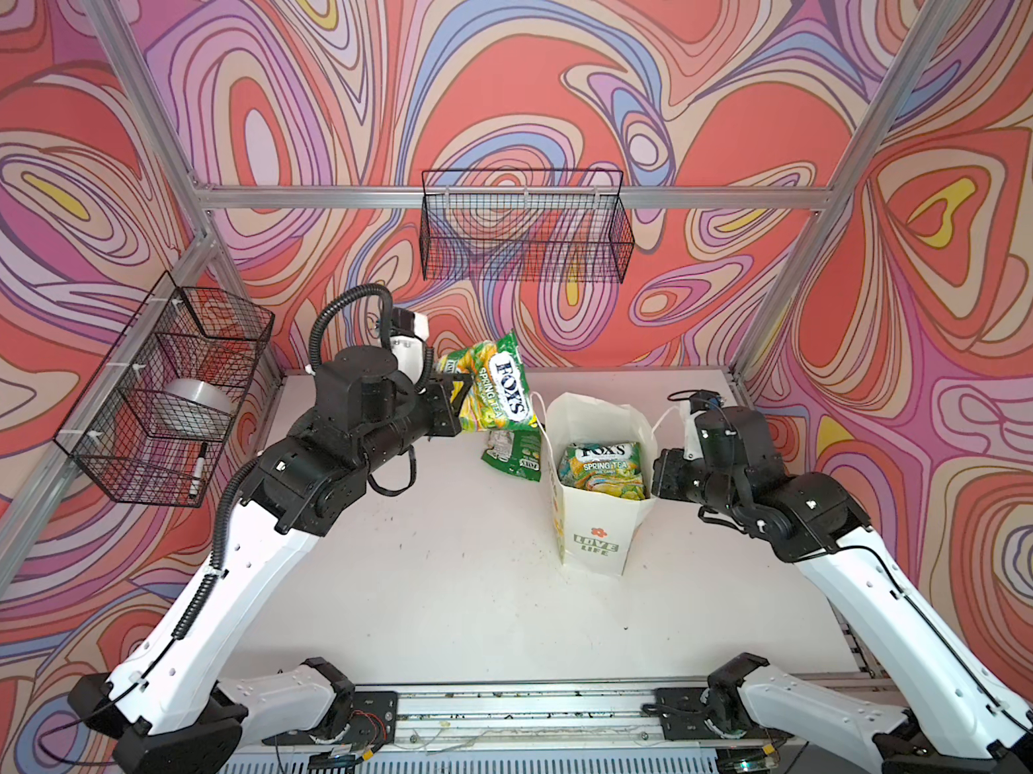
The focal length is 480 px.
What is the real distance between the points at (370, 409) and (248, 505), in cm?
13.0
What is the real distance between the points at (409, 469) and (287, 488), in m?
0.160
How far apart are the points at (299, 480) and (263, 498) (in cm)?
3.5
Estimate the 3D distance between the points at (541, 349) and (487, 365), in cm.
66.2
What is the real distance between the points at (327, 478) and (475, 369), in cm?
27.1
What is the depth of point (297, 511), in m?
0.401
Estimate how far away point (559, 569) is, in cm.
90.7
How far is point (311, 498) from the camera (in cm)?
40.3
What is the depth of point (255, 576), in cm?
39.2
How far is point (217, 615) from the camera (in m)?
0.385
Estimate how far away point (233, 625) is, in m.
0.400
